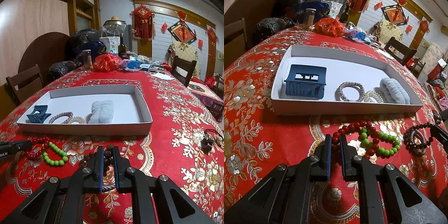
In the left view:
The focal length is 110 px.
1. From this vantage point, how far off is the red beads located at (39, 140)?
About 0.191 m
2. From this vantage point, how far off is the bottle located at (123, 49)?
About 0.881 m
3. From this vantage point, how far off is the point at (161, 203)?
About 0.045 m
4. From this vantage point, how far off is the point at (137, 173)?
About 0.070 m
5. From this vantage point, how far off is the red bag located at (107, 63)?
About 0.705 m
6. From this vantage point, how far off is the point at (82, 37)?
About 1.087 m
